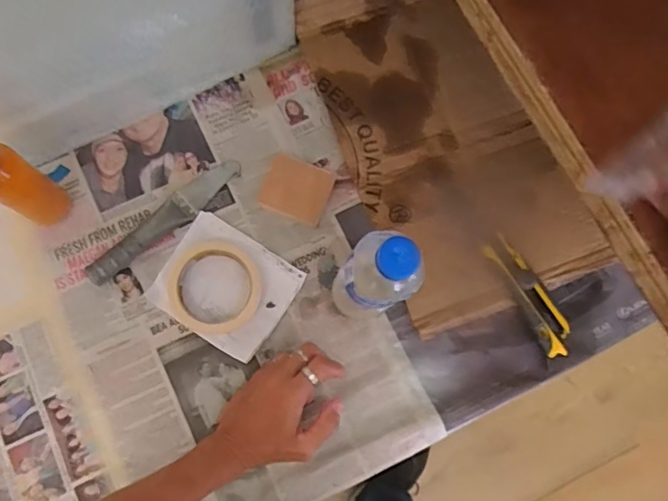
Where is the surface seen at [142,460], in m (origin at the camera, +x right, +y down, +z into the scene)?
(-0.198, 0.217, 0.529)

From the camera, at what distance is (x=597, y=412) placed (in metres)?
1.355

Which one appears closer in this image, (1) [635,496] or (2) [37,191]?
(2) [37,191]

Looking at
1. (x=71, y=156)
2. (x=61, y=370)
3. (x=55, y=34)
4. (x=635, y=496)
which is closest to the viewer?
(x=55, y=34)

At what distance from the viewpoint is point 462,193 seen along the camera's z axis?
2.081ft

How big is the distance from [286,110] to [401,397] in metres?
0.357

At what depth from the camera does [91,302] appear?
0.557m

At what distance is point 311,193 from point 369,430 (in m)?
0.263

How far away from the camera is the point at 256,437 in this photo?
49.3cm

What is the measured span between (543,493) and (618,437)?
0.248 meters

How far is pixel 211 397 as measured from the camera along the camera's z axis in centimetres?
54.9

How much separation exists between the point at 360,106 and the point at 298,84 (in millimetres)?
85

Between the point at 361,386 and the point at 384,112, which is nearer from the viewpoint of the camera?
the point at 361,386

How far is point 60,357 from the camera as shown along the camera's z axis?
54.1 cm

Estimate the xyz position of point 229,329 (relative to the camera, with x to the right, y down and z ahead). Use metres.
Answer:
(-0.114, 0.086, 0.563)

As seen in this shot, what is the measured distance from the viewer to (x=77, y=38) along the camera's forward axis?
48.7 centimetres

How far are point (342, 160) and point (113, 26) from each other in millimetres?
277

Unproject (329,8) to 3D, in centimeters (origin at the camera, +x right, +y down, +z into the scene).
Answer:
(-0.7, -28.9, 62.8)

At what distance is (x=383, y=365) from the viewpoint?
1.868 ft

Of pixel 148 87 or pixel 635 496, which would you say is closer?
pixel 148 87

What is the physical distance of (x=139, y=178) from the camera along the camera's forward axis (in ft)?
1.957

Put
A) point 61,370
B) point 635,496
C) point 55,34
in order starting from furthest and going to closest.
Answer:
point 635,496 > point 61,370 > point 55,34

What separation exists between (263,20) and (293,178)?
17.8cm
